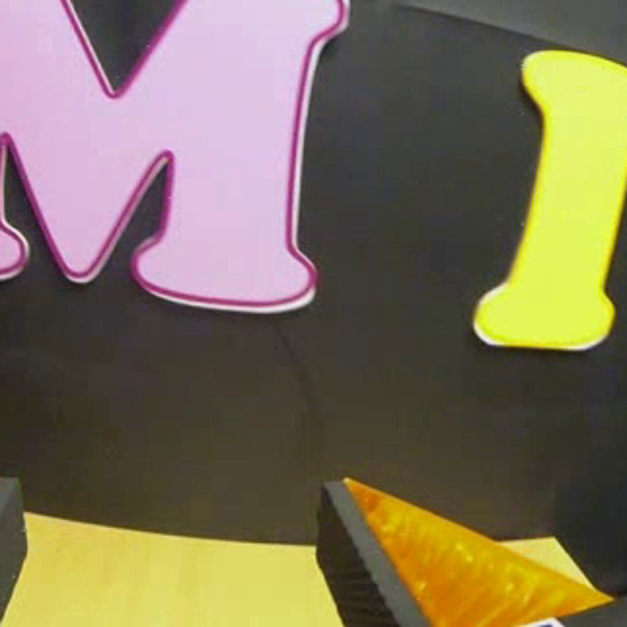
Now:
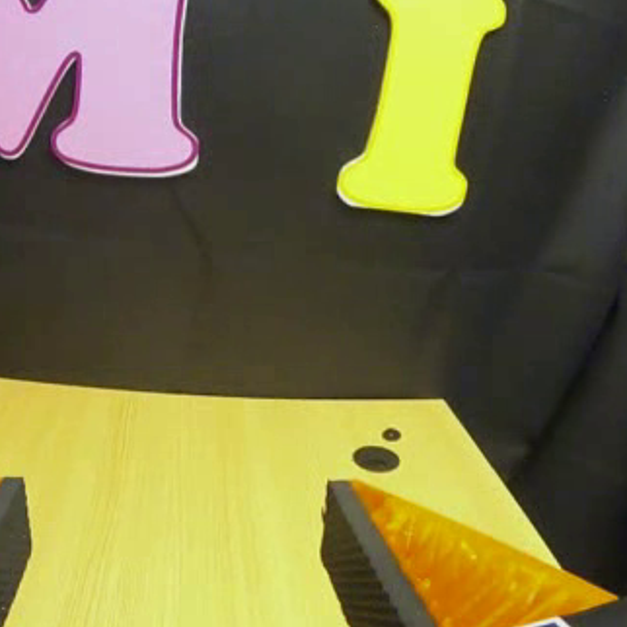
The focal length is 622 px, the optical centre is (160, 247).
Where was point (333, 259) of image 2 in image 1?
[463, 406]
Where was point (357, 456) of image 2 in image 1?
hidden
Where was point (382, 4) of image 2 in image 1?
[533, 97]
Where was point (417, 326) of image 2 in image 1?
[540, 471]
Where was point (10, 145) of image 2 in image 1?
[80, 264]
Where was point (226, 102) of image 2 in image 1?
[350, 218]
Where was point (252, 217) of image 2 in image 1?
[373, 361]
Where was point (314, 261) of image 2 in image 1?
[441, 410]
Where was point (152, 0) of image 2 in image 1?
[267, 86]
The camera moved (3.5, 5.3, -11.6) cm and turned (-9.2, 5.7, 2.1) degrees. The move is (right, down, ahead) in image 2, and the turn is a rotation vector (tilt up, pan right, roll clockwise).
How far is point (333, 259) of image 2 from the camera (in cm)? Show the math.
Same point in image 1: (463, 406)
Lens distortion: too large to triangulate
Depth ≈ 64.7 cm
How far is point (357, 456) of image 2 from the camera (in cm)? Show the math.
Same point in image 1: hidden, so can't triangulate
Depth ≈ 62.7 cm
